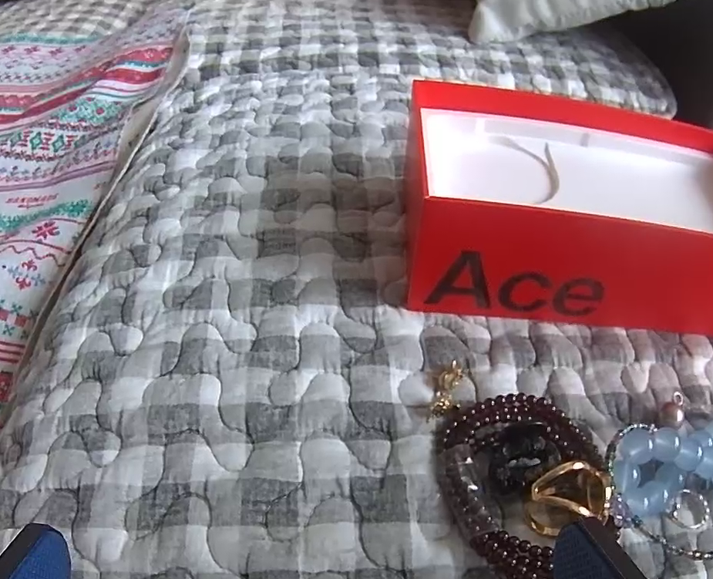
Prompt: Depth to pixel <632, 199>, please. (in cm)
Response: Roughly 23.7 cm.

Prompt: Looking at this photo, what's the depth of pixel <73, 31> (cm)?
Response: Roughly 55.3 cm.

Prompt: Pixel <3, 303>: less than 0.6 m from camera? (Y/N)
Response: Y.

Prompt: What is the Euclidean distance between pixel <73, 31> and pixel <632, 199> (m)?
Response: Roughly 0.606 m.

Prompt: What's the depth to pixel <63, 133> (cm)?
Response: Roughly 38.7 cm.

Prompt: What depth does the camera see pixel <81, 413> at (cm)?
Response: Roughly 19.1 cm.

